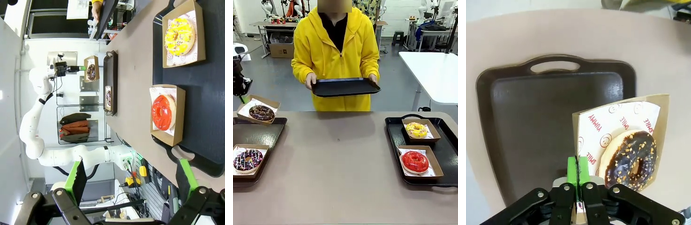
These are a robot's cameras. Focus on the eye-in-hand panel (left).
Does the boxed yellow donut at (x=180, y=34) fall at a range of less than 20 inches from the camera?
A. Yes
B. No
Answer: A. Yes
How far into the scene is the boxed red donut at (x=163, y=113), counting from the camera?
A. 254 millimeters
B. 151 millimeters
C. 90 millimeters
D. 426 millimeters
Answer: D. 426 millimeters
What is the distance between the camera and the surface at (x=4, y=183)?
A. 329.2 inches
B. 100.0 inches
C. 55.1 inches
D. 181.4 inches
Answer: B. 100.0 inches
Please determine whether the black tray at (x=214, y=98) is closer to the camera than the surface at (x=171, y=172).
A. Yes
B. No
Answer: A. Yes
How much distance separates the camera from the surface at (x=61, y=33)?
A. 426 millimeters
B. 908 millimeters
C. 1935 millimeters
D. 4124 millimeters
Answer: D. 4124 millimeters
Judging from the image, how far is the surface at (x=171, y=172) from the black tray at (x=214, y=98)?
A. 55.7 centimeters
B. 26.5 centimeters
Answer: B. 26.5 centimeters
